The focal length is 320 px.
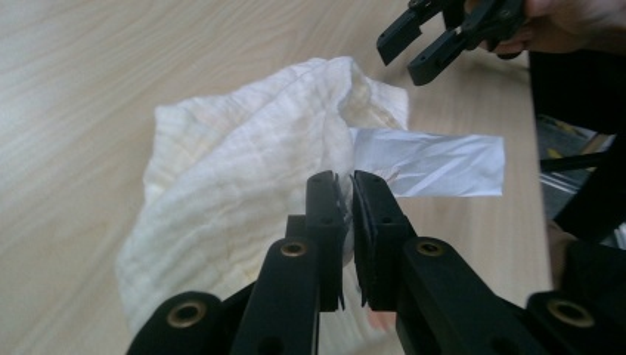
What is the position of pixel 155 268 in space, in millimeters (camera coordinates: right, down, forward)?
(-67, 38, 135)

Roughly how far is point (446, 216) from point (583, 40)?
0.722 feet

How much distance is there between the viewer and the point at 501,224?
0.691 feet

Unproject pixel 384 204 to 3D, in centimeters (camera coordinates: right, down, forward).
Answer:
(1.9, 0.7, 8.6)

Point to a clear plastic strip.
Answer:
(436, 167)

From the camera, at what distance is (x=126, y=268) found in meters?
0.141

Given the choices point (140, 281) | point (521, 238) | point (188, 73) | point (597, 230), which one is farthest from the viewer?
point (597, 230)

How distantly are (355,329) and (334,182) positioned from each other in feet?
0.289

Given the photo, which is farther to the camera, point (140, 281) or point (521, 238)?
point (521, 238)

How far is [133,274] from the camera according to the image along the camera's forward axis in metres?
0.137

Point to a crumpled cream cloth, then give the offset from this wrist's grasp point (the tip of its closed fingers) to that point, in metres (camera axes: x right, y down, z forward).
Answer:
(220, 193), offset (-0.056, 0.000, 0.046)

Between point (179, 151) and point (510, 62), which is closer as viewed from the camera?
point (179, 151)

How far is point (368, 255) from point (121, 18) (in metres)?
0.305

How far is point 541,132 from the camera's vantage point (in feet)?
4.384

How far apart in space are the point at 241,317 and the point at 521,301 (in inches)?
7.10

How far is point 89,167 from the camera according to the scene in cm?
18.0

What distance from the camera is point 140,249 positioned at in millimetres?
140

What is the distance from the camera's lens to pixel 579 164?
3.567 ft

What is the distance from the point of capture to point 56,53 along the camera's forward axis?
0.233m
